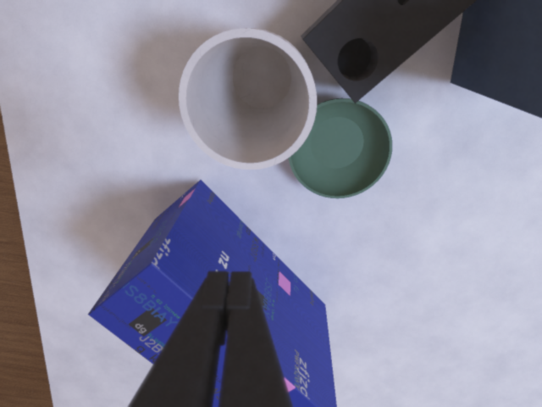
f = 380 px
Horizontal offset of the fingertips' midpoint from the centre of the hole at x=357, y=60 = 3.2 inches
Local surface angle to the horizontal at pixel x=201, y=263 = 90°
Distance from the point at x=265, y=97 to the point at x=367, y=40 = 4.0 inches
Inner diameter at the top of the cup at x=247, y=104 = 2.8 inches
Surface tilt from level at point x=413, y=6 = 0°
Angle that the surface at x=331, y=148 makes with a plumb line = 90°
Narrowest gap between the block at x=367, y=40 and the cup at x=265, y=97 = 0.3 inches
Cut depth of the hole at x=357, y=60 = 1.0 inches
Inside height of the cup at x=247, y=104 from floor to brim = 4.4 inches
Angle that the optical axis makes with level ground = 64°
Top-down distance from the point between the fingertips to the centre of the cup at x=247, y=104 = 1.3 inches
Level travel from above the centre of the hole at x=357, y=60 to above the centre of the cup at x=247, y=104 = 2.9 inches
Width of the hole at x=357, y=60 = 1.1 inches
